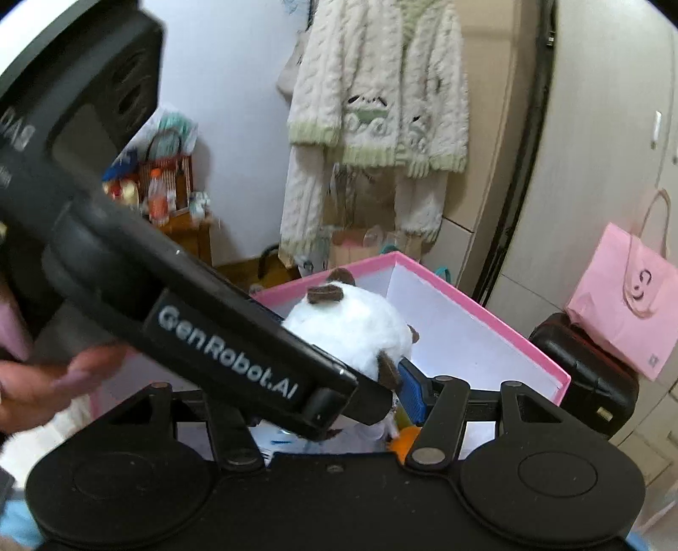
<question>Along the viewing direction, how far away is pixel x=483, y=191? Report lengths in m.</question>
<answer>0.947</answer>
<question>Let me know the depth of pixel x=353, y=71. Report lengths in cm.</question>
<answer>64.6</answer>
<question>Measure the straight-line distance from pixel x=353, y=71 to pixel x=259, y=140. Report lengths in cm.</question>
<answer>72.0</answer>
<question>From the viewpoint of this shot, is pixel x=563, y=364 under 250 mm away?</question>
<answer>nope</answer>
